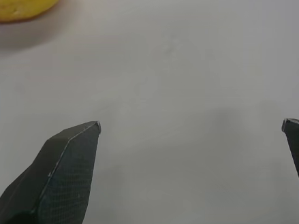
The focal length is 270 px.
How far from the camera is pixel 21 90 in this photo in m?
0.142

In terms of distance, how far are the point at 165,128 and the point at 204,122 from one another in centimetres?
1.8

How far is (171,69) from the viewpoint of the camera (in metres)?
0.139

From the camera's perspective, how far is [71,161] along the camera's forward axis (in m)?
0.074

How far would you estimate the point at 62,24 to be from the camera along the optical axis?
0.157 metres

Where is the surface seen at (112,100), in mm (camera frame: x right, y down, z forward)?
(-19, -6, 135)

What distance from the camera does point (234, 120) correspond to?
0.120 metres

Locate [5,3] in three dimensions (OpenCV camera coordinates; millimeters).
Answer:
(-76, -58, 144)

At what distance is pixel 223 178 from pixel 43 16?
0.441 ft

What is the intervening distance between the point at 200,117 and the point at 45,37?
9.8cm

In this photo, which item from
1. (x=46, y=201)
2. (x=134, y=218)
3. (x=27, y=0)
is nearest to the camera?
(x=46, y=201)

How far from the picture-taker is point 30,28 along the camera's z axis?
0.515 feet

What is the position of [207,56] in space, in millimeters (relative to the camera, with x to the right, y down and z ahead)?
(30, -29, 140)

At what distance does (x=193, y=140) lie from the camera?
0.121 metres

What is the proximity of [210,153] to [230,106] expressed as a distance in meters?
0.025

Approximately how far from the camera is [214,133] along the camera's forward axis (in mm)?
119

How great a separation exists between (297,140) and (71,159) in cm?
7.4

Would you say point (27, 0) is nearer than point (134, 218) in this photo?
No

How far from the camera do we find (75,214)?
7.6 centimetres

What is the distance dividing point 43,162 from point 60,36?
0.105 meters

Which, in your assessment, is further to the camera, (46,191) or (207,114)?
(207,114)

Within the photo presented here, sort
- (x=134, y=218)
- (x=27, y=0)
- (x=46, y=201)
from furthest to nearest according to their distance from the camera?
(x=27, y=0), (x=134, y=218), (x=46, y=201)
